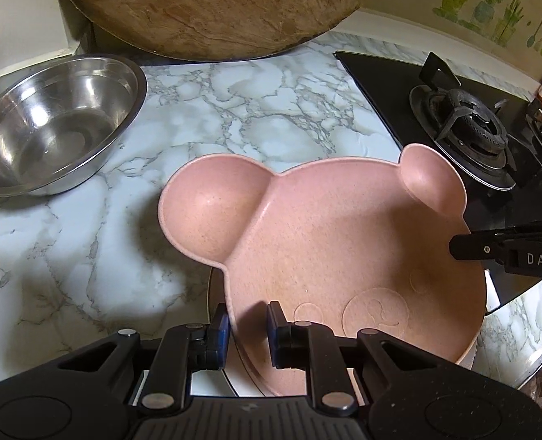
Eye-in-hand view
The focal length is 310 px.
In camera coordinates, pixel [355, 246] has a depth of 19.8 cm.
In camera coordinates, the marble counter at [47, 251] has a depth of 19.5 cm.
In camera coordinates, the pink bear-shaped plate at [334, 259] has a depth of 19.2 cm.
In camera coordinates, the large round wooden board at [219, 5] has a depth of 28.1 cm.
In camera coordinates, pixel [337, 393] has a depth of 6.1 cm.
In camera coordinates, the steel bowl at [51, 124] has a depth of 25.5 cm.
